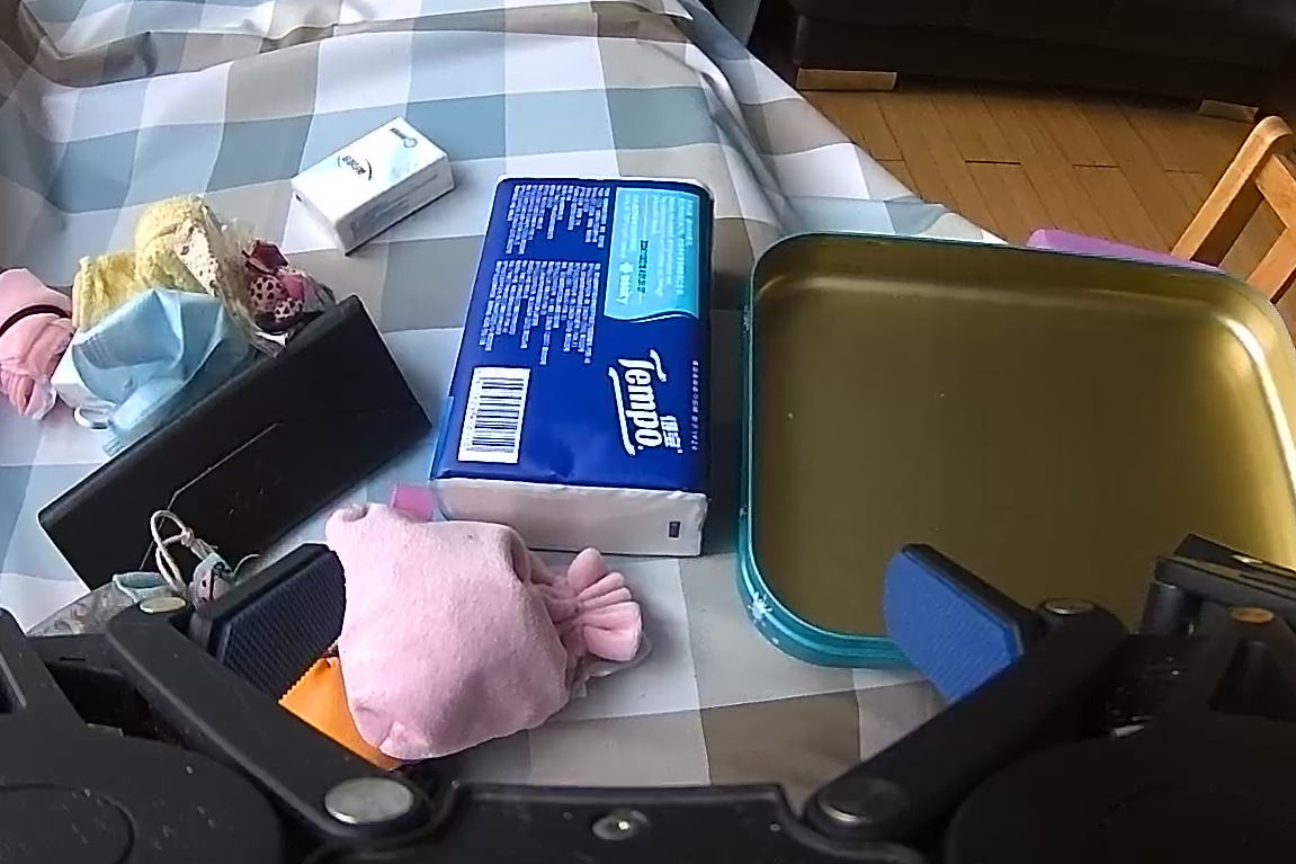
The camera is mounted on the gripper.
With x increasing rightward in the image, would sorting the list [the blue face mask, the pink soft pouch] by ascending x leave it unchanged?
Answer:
Yes
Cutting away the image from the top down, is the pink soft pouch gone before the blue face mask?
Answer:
No
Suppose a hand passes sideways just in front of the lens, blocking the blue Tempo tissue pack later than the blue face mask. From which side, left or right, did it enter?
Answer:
Left
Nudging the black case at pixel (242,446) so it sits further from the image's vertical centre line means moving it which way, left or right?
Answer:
Left
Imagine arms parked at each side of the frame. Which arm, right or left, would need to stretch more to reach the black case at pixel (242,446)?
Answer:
Right
